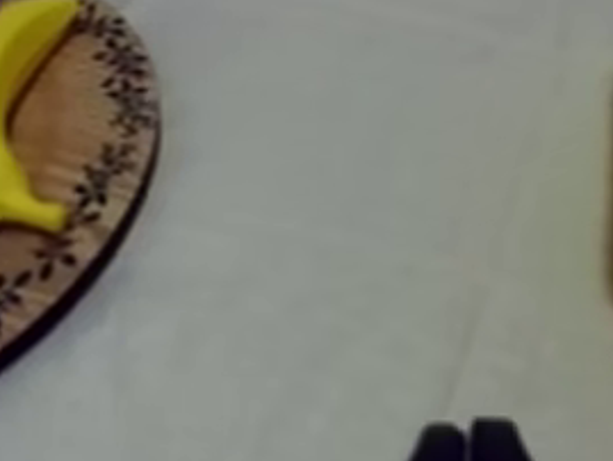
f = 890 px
(1) Give me the depth of point (393, 268). Measure in m. Reply in plain English.
Solution: Looking through the camera, point (393, 268) is about 0.348 m away.
(2) Which has the larger depth value, point (329, 457) or point (26, 42)? Reply in plain English.
Solution: Between point (329, 457) and point (26, 42), the one lying at greater depth is point (26, 42).
(3) Find the real distance, not the image one, between point (144, 311) and point (329, 457). Measure in m. Reply in plain English.
Solution: The vector from point (144, 311) to point (329, 457) has a length of 0.092 m.
(4) How far into the scene is point (7, 165), counting from the camera? Measure in m. Reply in plain English.
Solution: From the lens, point (7, 165) is about 0.351 m away.
(5) How far does the camera sit from point (26, 1)? Measure in m. Reply in plain English.
Solution: Measured from the camera, point (26, 1) is 0.416 m away.
(6) What depth would a depth sensor at the camera report for point (144, 311)? Measure in m. Reply in plain English.
Solution: The photo places point (144, 311) at a depth of 0.333 m.
(7) What depth would a depth sensor at the camera report for point (5, 197)? Measure in m. Reply in plain English.
Solution: Point (5, 197) has a depth from the camera of 0.342 m.
